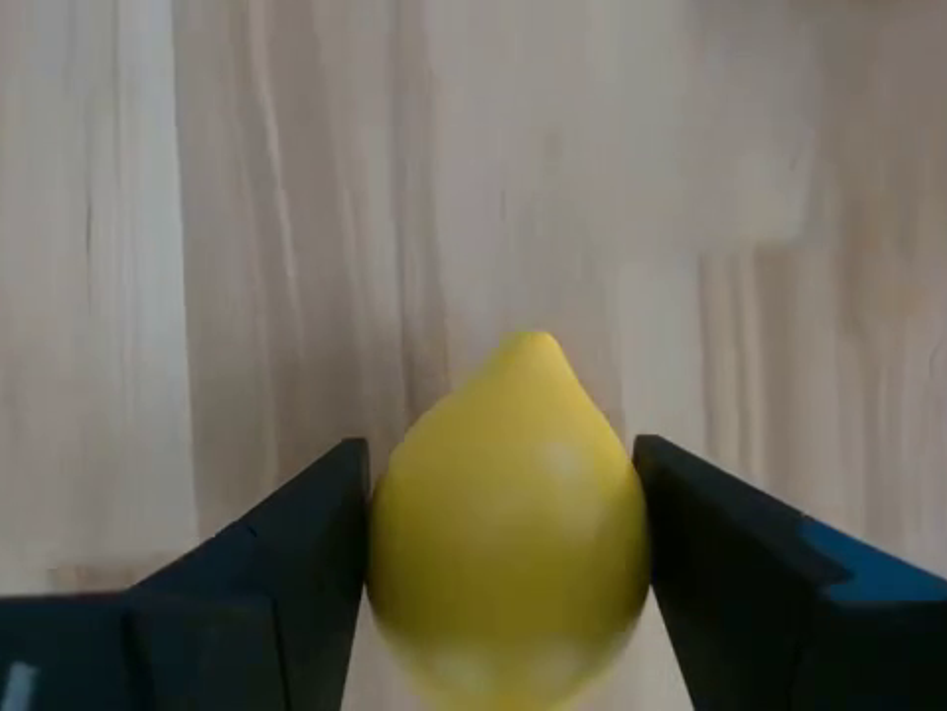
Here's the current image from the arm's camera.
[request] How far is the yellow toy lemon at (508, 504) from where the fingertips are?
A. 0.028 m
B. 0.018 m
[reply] A
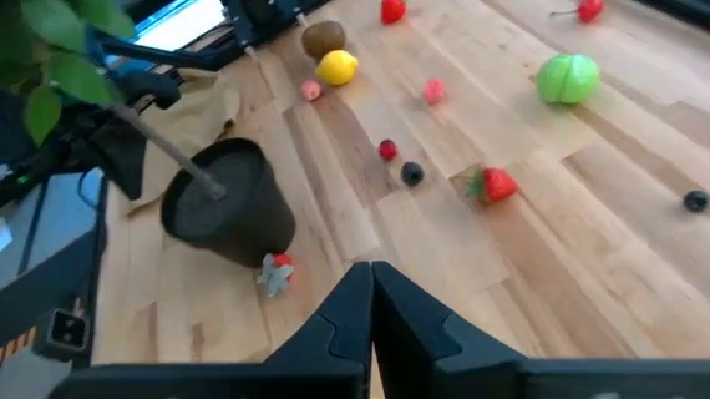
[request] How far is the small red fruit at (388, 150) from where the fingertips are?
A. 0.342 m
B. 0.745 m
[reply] A
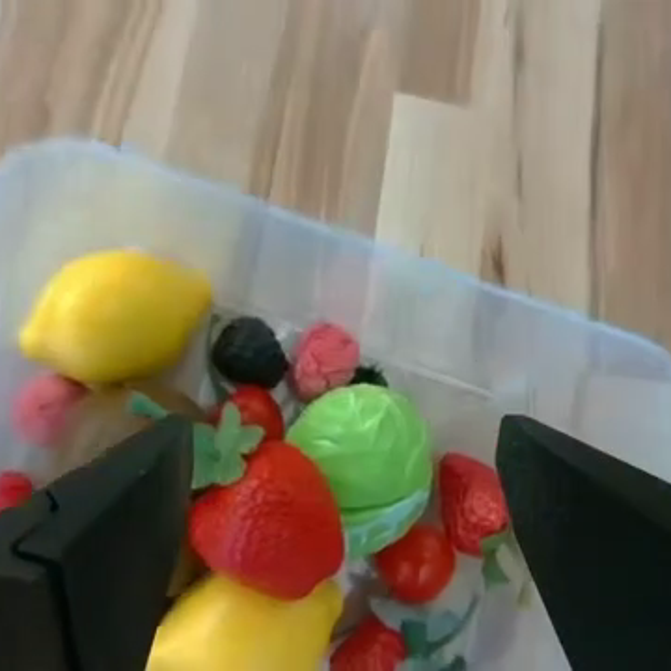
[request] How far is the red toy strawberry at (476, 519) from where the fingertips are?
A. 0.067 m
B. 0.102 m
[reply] B
